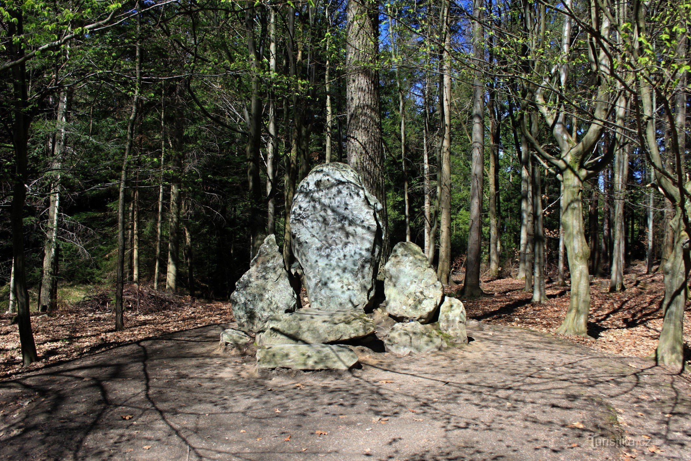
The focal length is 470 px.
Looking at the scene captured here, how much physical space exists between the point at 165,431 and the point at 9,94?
30.3 ft

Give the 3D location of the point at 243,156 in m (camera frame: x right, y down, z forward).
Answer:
(-4.03, -2.94, 18.37)

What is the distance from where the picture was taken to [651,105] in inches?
287

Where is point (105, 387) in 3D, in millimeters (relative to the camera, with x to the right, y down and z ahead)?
(-2948, 1929, 5601)

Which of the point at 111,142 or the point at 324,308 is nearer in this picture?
the point at 324,308

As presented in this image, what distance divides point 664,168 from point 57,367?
9.30m

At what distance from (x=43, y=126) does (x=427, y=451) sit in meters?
12.7

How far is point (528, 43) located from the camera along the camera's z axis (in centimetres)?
750

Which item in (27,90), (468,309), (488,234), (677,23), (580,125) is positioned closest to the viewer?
(677,23)

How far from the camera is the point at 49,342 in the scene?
8.37 m

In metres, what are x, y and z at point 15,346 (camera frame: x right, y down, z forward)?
(-5.96, 2.09, 8.20)

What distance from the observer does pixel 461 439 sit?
426 cm

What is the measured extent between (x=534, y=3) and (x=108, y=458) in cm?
1111

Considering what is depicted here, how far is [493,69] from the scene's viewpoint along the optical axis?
950 cm

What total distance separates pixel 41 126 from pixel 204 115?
14.9ft

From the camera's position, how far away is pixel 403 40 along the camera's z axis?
11165 millimetres

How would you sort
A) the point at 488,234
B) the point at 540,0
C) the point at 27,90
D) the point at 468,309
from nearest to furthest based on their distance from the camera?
the point at 540,0 < the point at 27,90 < the point at 468,309 < the point at 488,234

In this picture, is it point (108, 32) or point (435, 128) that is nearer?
point (108, 32)

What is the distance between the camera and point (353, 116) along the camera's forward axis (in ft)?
29.1

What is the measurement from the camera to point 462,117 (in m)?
20.1

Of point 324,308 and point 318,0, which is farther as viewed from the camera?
point 318,0

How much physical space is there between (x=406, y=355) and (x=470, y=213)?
24.5ft

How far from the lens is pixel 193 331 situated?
9189mm
